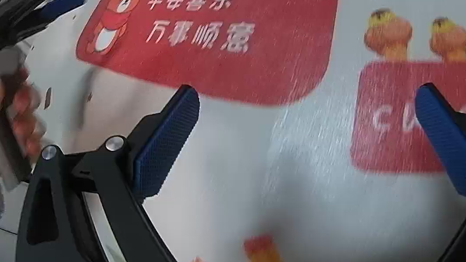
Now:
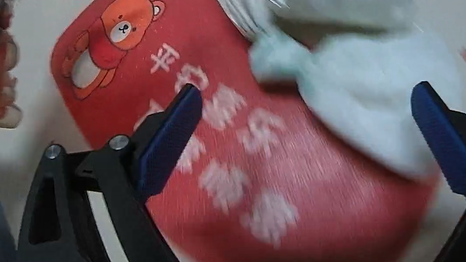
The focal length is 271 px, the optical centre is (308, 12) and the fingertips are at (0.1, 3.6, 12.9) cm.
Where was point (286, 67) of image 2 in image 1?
out of view
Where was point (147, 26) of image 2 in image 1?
out of view
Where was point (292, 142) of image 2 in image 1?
out of view
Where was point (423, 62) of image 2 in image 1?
out of view
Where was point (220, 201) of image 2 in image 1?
[205, 43]
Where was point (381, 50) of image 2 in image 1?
out of view
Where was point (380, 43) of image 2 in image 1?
out of view
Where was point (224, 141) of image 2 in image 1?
[202, 13]
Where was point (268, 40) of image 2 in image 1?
out of view
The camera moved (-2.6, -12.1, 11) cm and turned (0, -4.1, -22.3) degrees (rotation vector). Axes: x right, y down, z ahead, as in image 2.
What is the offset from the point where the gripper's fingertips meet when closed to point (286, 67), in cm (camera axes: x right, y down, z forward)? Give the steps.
Same point in image 1: out of view, so can't triangulate
Depth ~ 16.5 cm
Right of the camera = (x - centre x) * depth / focal length = (286 - 308) * 16.5 / 271 = -1.3 cm
Down from the camera = (y - centre y) * depth / focal length = (67 - 12) * 16.5 / 271 = 3.3 cm
From the fingertips = (right, down, depth) - fingertips = (-1.3, 3.3, 16.5) - (0.1, 3.6, 12.9) = (-1.4, -0.3, 3.6) cm
Between the fingers? no
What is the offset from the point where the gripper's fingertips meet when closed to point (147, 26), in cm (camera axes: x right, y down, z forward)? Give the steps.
Same point in image 1: out of view, so can't triangulate
Depth ~ 22.4 cm
Right of the camera ~ -15.3 cm
Down from the camera ~ 1.3 cm
From the fingertips = (right, down, depth) - fingertips = (-15.3, 1.3, 22.4) - (0.1, 3.6, 12.9) = (-15.4, -2.3, 9.5) cm
Between the fingers? no
